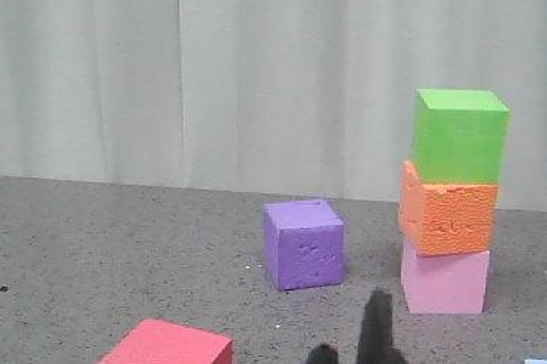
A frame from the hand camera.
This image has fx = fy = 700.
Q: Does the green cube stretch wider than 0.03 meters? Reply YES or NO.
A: YES
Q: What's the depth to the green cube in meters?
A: 0.525 meters
